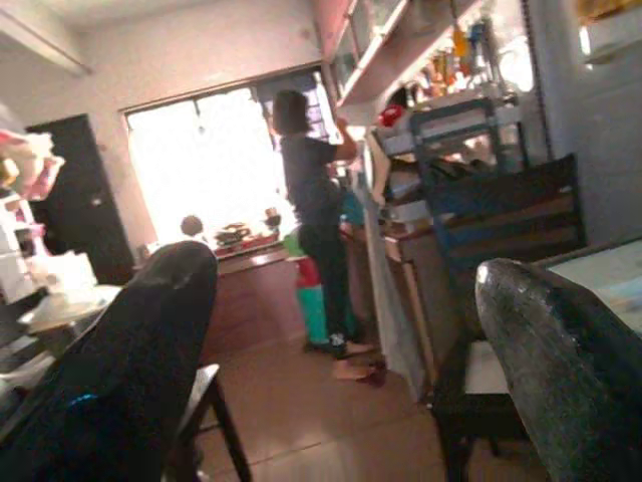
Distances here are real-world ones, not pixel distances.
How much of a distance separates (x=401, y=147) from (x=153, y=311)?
3.892ft

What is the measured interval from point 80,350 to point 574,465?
0.082m

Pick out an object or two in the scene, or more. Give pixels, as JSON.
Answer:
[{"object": "bright window", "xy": [202, 161]}, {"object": "person", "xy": [310, 202]}]

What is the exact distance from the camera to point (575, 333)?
0.068 meters

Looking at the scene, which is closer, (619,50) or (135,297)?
(135,297)

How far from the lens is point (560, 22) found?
1102mm

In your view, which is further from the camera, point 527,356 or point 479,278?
point 479,278

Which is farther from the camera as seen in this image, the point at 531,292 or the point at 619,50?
the point at 619,50

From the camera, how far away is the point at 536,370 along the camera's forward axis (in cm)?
7.9

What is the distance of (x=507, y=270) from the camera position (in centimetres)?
9.3

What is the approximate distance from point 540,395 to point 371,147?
118.8cm

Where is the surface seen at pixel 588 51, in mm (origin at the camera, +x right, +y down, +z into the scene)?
(681, -493, 1041)

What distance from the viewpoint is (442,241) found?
1122mm

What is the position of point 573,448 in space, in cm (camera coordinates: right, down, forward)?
(4.2, 3.5, 6.9)

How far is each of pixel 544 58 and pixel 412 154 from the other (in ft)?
1.559

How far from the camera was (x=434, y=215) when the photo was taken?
1.134 metres

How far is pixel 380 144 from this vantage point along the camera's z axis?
1.188 meters

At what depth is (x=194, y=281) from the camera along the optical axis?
0.085 m
